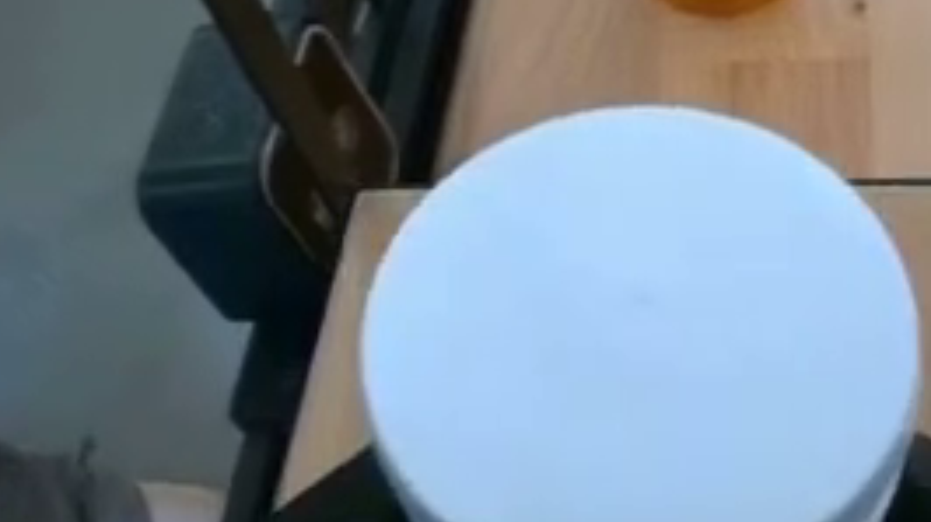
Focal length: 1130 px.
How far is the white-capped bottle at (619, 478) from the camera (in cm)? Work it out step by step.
Real size ≈ 3.4 cm
Edge pixels: (386, 478), (901, 478)
Size in the image = 901 - 386 = 515 px
Distance = focal length * real size / size in the image = 1130 * 3.4 / 515 = 7.5 cm
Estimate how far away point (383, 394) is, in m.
0.078
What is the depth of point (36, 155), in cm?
150.5
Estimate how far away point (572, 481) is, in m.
0.073
